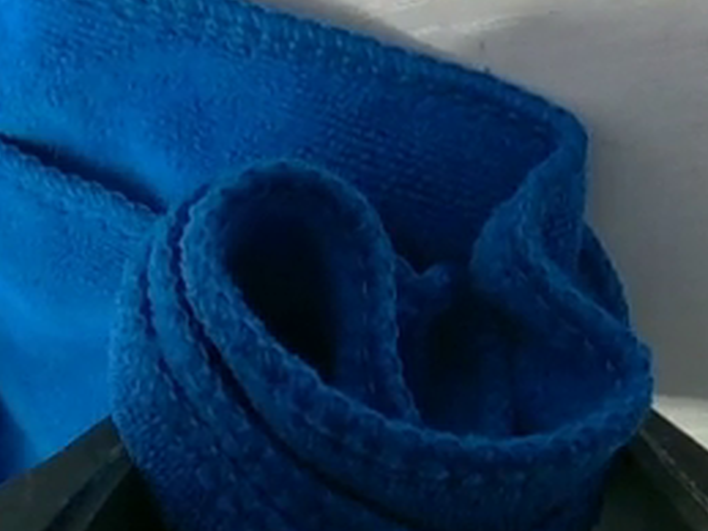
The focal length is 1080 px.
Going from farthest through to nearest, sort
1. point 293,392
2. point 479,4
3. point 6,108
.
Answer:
point 6,108, point 479,4, point 293,392

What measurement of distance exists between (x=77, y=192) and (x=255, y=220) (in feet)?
0.163

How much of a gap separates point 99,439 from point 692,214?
7.2cm

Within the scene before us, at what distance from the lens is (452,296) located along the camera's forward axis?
12.2 cm

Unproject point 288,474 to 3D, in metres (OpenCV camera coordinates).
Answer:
(-0.006, 0.019, 0.100)

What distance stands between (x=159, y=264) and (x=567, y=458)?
4.5 cm

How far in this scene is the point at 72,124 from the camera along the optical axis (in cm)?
14.7

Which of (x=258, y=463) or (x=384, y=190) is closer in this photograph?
(x=258, y=463)

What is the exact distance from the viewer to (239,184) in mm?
110

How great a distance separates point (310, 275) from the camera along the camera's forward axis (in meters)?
0.114

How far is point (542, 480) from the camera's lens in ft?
0.324

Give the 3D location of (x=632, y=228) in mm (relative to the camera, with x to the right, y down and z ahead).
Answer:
(34, -4, 130)

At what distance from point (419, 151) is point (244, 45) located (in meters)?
0.025

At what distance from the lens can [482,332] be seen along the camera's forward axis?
119 mm

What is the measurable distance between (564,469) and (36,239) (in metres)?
0.094

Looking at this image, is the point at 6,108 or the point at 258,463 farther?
the point at 6,108

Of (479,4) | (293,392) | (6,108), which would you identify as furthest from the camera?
(6,108)

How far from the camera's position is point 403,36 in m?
0.126

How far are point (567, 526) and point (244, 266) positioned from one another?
42 millimetres

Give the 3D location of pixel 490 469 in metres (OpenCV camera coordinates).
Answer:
(0.012, 0.018, 0.096)

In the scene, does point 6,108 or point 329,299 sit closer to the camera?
point 329,299

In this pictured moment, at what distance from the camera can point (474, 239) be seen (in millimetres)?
129

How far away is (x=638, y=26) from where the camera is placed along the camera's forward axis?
0.110m
